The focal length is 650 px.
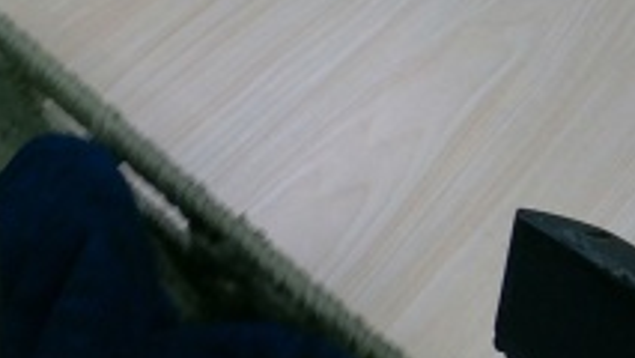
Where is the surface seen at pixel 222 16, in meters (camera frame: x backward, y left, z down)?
(-0.352, 0.053, -0.089)

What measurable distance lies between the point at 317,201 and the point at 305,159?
0.89 inches

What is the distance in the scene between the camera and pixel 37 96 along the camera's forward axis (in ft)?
0.725

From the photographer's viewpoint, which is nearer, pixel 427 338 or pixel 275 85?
pixel 427 338

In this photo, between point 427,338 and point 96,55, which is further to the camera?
point 96,55

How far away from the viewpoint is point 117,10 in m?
0.348

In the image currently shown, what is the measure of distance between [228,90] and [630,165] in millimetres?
190

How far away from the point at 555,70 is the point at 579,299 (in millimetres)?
286

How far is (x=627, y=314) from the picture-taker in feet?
0.264

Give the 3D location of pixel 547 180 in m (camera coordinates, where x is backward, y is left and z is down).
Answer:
(-0.319, -0.102, 0.001)

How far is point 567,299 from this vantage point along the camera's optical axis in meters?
0.089

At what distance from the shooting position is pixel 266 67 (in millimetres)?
336

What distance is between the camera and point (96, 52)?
0.333m

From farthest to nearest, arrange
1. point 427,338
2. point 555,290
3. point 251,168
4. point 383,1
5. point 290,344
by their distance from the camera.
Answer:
point 383,1
point 251,168
point 427,338
point 290,344
point 555,290

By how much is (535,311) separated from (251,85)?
25.2cm

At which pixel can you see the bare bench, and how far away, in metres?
(457,37), 0.358 metres

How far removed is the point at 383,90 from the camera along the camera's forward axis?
0.335 meters

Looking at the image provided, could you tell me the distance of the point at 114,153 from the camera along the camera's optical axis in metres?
0.172
